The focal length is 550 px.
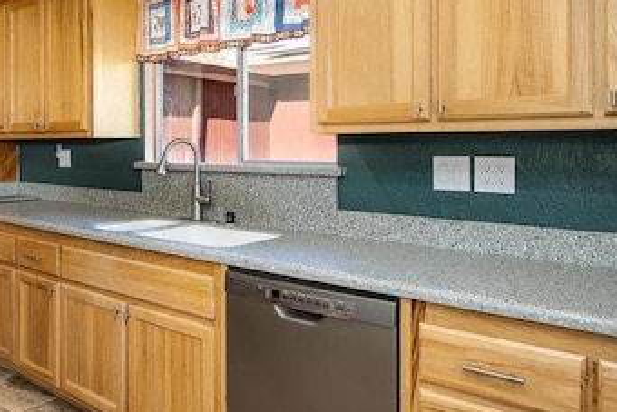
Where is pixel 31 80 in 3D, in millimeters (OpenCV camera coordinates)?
(-1694, -766, 3092)

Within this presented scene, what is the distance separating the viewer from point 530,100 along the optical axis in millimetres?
1718

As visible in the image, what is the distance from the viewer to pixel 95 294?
236 centimetres

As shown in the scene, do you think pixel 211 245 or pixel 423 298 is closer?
pixel 423 298

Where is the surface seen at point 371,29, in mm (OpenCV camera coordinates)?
(208, -618, 1944)

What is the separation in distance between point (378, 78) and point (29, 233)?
1922 millimetres

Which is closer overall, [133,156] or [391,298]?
[391,298]

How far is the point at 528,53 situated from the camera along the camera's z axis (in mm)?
1710

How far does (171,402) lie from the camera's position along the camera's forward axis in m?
2.15

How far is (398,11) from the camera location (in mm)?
1888

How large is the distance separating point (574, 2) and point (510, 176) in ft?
2.01

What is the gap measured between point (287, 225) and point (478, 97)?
106 cm

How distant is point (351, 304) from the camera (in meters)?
1.68

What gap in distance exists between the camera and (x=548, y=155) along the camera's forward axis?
1971 millimetres

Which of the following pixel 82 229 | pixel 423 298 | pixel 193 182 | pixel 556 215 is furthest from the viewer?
pixel 193 182

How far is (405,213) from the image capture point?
7.36ft

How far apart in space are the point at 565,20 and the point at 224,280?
4.31 ft

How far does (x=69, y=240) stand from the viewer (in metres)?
2.46

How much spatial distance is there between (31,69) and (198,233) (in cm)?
162

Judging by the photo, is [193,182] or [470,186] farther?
[193,182]

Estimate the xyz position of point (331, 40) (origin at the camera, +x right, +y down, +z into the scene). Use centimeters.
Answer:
(7, -61, 202)

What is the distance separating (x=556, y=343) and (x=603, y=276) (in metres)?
0.43

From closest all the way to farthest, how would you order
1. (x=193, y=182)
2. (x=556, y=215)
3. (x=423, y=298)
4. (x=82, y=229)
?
(x=423, y=298) → (x=556, y=215) → (x=82, y=229) → (x=193, y=182)
